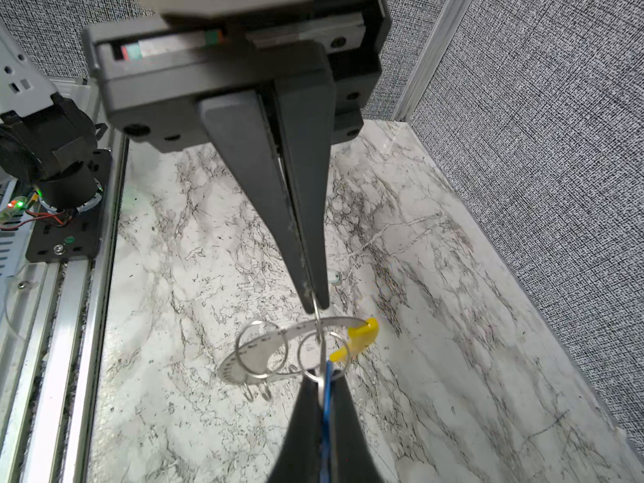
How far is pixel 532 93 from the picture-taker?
53.2 cm

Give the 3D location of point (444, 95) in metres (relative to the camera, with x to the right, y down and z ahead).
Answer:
(0.337, -0.376, 0.720)

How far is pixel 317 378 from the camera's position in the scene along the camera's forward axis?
3.53 inches

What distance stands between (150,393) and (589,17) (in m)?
0.84

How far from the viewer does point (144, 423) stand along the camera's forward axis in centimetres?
29.8

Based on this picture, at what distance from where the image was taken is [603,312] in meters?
0.47

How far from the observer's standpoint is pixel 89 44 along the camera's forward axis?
7.9 cm

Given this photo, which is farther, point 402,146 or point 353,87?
point 402,146

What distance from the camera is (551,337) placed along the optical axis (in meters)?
0.50

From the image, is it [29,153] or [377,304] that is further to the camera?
[377,304]

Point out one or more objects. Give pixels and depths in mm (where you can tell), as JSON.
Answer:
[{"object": "blue key", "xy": [328, 397], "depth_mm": 85}, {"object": "hoop", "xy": [333, 333]}, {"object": "small ring", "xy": [299, 351]}]

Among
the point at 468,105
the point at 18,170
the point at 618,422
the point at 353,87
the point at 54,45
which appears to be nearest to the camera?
the point at 353,87

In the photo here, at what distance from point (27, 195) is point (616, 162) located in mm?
920

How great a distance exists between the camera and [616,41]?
41.4 centimetres

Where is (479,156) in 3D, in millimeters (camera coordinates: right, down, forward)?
(389, -197, 648)

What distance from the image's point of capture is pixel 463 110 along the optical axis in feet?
2.21

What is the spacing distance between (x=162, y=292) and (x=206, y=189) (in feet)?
0.61

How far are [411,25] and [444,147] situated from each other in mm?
300
